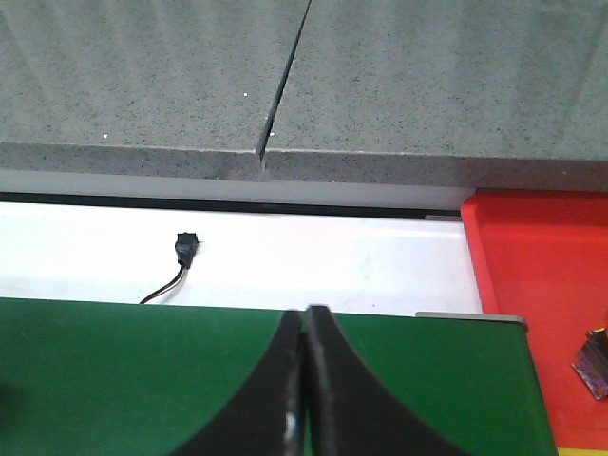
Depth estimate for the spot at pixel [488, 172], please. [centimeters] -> 45.5cm.
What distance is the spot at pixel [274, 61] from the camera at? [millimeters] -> 609mm.
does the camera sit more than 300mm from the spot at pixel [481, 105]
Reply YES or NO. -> YES.
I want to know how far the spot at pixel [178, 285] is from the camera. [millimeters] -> 472mm.
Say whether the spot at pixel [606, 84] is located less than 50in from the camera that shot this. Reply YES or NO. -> YES.
